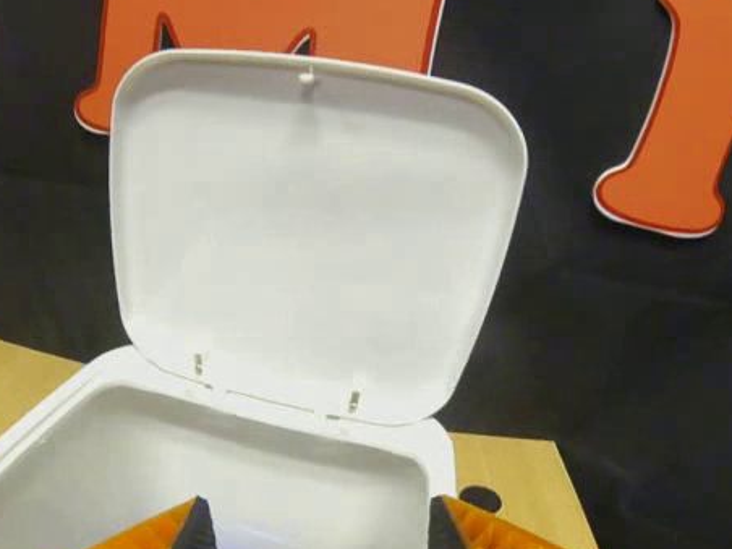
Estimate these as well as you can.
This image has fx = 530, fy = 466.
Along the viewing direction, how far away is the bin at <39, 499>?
roughly 0.205 m
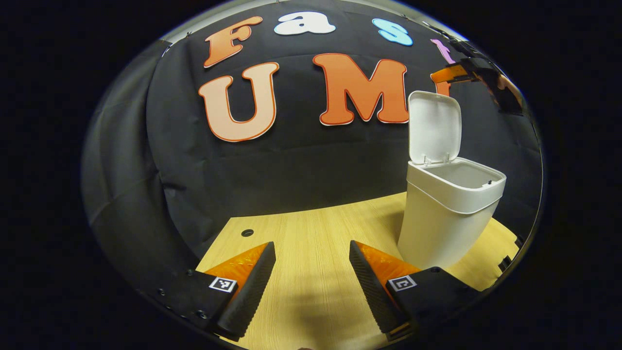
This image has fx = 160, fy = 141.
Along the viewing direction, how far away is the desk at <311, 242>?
roughly 0.470 m
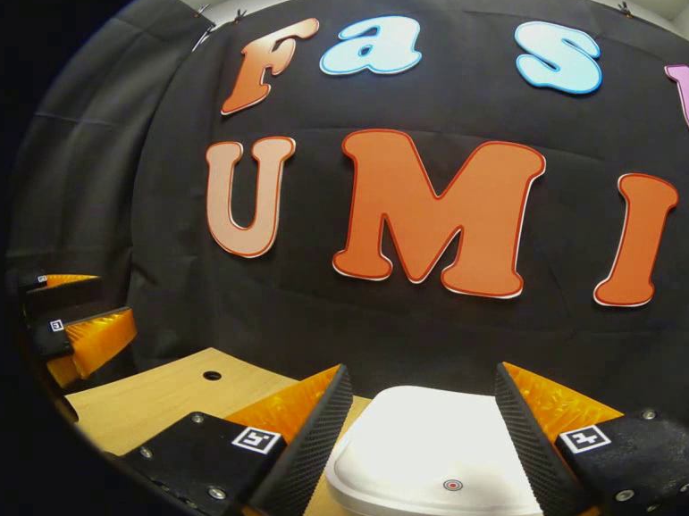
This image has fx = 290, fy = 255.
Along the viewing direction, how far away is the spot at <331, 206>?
roughly 0.535 m
